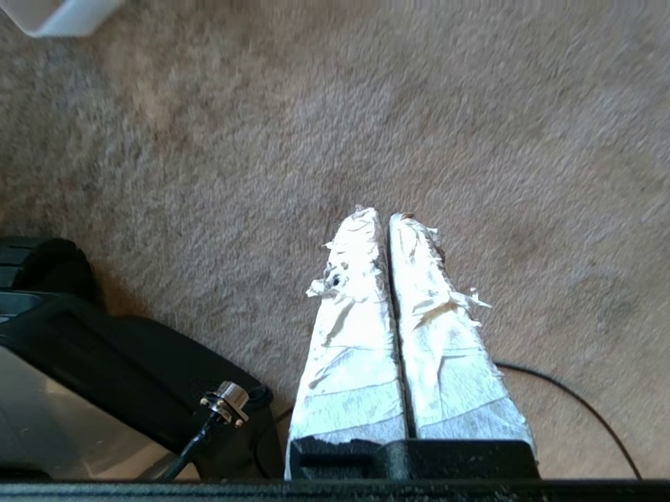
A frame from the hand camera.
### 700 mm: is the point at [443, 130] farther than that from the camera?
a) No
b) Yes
a

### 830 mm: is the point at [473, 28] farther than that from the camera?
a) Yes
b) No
b

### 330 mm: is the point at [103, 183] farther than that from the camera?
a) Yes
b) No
a

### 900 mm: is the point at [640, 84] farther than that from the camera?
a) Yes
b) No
b

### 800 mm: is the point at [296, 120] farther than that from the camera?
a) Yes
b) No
b

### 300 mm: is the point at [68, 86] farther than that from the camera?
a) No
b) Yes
b

